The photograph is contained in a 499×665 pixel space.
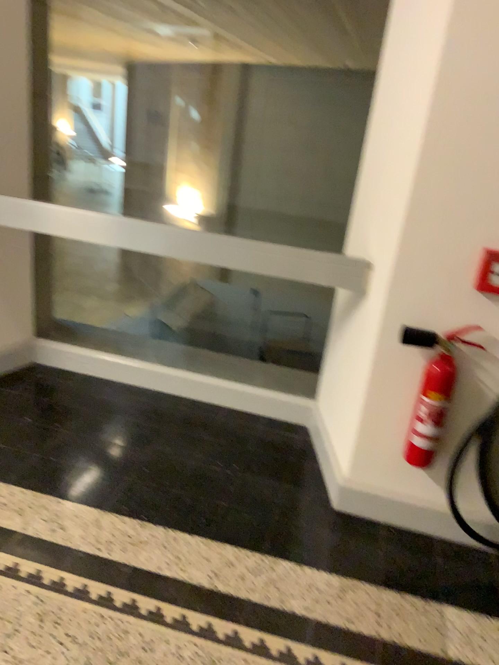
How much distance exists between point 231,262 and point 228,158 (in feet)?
1.89

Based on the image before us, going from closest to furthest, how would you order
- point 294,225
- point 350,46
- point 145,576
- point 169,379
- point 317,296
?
point 145,576
point 350,46
point 294,225
point 317,296
point 169,379

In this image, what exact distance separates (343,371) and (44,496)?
126cm

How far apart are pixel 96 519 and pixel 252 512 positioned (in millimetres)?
573

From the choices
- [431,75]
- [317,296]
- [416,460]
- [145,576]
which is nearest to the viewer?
[431,75]

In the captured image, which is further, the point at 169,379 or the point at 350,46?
the point at 169,379

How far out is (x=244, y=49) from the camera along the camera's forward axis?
2311 mm

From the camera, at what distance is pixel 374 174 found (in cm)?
205

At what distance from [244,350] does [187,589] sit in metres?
1.46

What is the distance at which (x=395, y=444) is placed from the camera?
208 cm

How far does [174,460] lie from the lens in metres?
2.35

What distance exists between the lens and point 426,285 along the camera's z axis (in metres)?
1.86

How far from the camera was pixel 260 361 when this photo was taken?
301cm

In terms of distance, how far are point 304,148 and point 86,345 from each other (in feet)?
5.13

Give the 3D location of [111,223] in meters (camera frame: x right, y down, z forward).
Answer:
(-0.56, -0.43, 2.22)

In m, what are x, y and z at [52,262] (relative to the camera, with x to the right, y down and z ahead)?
(-1.03, -0.35, 2.85)

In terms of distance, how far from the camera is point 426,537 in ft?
6.78

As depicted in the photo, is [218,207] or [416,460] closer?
[416,460]

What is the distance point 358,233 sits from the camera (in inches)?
82.4

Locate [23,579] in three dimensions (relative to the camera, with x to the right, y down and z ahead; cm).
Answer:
(-70, 77, 170)

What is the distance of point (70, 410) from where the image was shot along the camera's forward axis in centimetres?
260

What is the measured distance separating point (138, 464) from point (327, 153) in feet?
5.03

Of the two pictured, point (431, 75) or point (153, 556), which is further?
point (153, 556)
